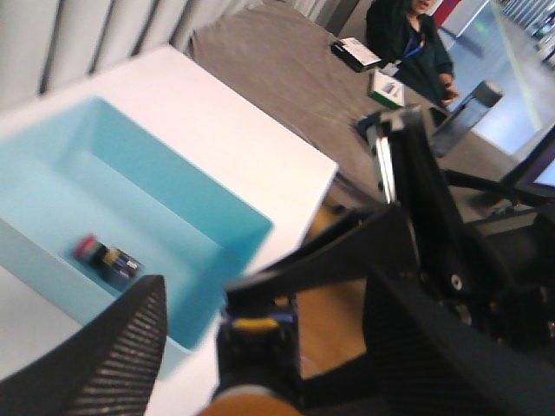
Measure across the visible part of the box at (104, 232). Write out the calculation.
True size ≈ 25.2 cm
Edges: (54, 302), (167, 147)
Apparent size = √((167 − 54)² + (302 − 147)²) = 192 px
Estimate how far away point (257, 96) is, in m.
1.022
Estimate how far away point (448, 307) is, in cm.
15.6
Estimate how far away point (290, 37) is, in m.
1.374
